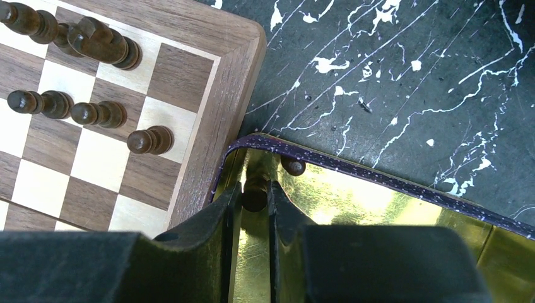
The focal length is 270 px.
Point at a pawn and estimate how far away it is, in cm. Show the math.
Position in the image: (151, 141)
Opposite edges: (150, 127), (150, 153)
Size in pixels = 153 - 127 = 26 px
Actual size ≈ 1.3 cm
Distance = focal length × actual size / size in pixels = 270 × 1.3 / 26 = 13.5 cm
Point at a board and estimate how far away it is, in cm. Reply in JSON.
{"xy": [79, 184], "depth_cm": 16.0}
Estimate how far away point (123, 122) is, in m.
0.15
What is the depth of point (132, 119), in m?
0.15
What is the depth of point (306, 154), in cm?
13.1
